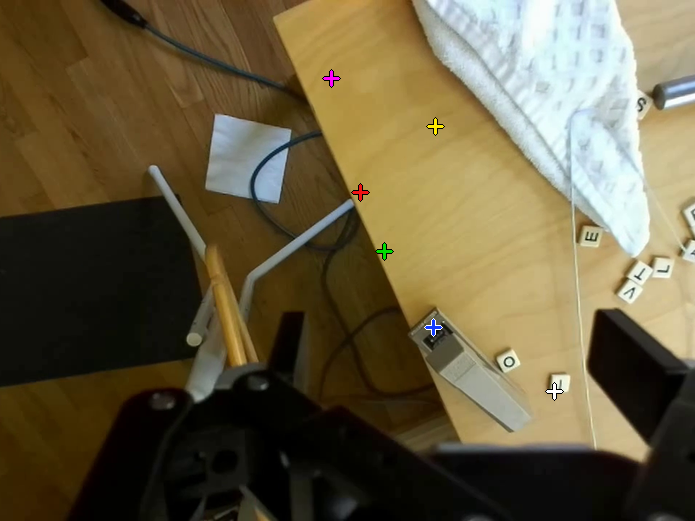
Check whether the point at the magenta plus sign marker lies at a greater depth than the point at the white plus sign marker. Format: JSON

{"answer": false}

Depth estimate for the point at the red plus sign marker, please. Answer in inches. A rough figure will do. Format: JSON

{"answer_in": 18}

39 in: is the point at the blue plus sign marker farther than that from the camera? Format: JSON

{"answer": false}

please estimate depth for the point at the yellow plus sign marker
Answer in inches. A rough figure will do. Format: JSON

{"answer_in": 17}

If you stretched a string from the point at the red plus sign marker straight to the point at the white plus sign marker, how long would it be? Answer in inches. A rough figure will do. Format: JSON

{"answer_in": 11}

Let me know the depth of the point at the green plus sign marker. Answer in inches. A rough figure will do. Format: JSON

{"answer_in": 18}

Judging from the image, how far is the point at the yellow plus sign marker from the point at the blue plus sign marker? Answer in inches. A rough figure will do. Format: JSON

{"answer_in": 7}

